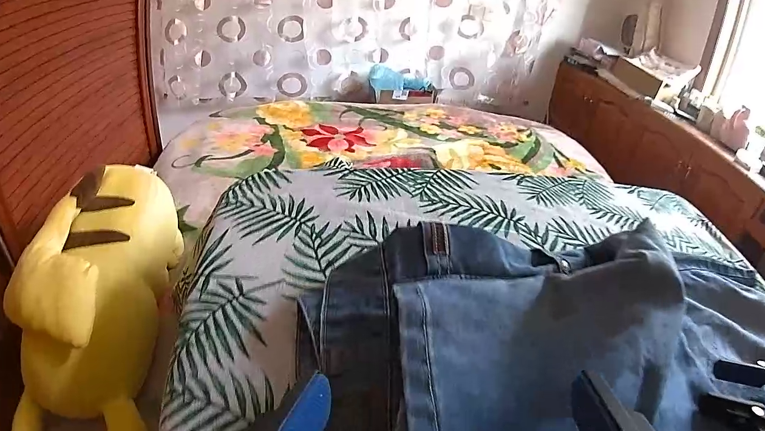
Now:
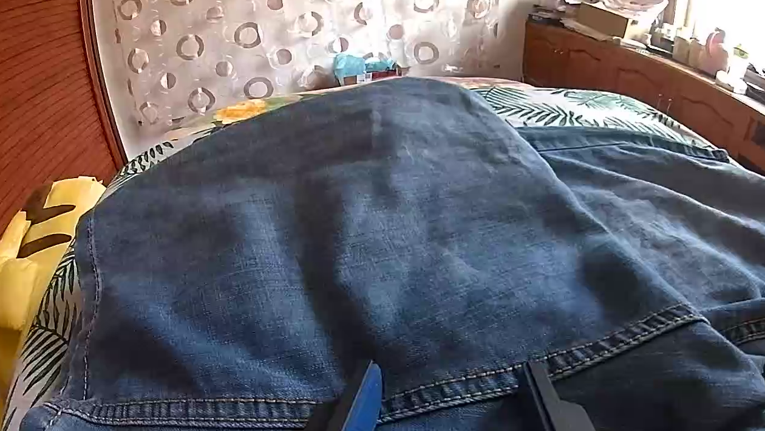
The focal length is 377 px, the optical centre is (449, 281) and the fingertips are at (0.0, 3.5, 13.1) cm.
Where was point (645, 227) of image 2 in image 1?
[709, 349]
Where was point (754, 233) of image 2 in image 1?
out of view
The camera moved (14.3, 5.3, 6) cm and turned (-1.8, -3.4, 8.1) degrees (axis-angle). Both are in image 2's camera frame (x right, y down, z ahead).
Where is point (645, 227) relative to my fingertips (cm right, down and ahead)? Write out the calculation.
Same point in image 1: (709, 349)
Lens distortion: too large to triangulate
Depth ~ 19.3 cm
Right of the camera ~ 11.2 cm
Down from the camera ~ -3.1 cm
From the fingertips = (right, down, depth) - fingertips = (11.2, -3.1, 19.3) - (0.0, 3.5, 13.1) = (11.2, -6.6, 6.2) cm
Between the fingers? no
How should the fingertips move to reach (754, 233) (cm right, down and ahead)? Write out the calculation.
Same point in image 1: out of view, so can't triangulate
Depth ~ 19.3 cm
Right of the camera ~ 20.9 cm
Down from the camera ~ -3.3 cm
From the fingertips = (right, down, depth) - fingertips = (20.9, -3.3, 19.3) - (0.0, 3.5, 13.1) = (20.9, -6.8, 6.2) cm
Between the fingers? no
